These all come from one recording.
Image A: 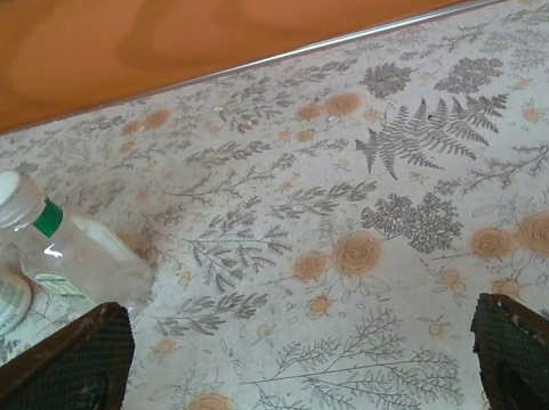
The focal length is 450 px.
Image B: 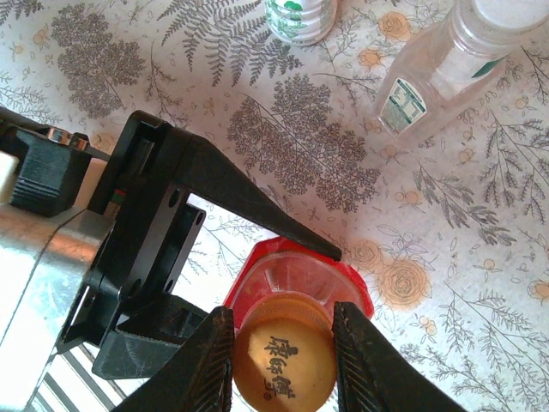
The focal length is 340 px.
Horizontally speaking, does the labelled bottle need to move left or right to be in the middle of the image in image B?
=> left
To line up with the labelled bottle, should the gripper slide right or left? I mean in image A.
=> left
